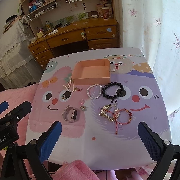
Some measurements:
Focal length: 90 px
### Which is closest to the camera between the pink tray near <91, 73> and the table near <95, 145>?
The table.

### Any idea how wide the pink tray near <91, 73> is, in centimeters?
Roughly 19.0 centimeters.

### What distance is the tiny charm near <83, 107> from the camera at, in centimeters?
Roughly 38.1 centimeters.

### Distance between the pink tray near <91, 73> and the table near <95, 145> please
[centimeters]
Roughly 34.4 centimeters.

